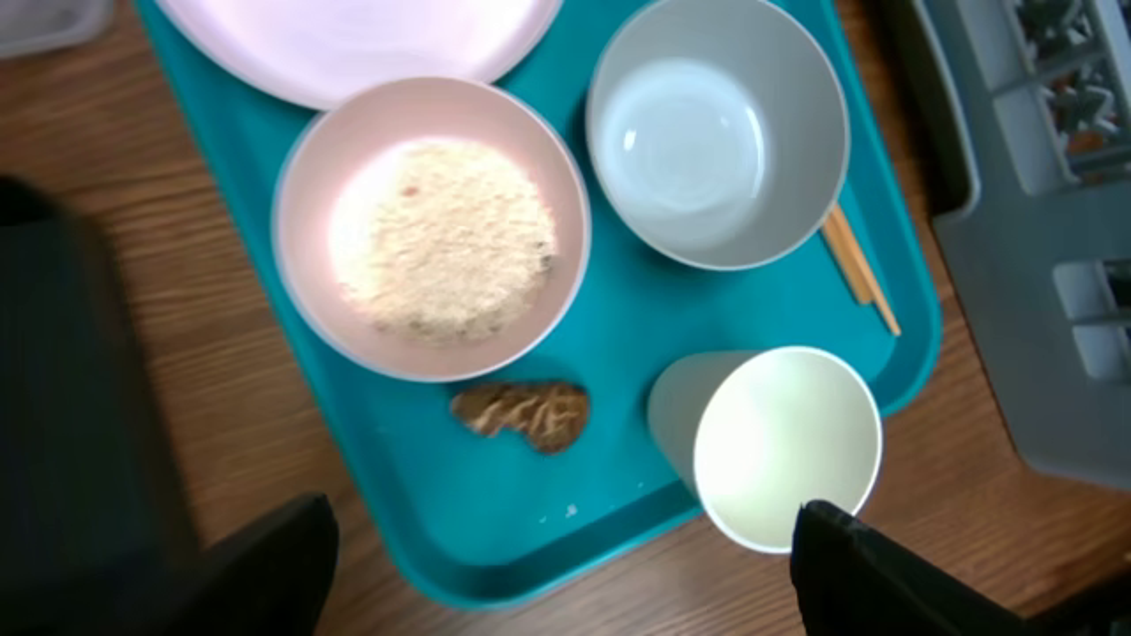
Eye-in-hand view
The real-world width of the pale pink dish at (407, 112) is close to 12cm.
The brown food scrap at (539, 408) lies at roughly 25cm from the camera.
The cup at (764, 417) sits 25cm from the camera.
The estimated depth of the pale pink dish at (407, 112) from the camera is 24cm.
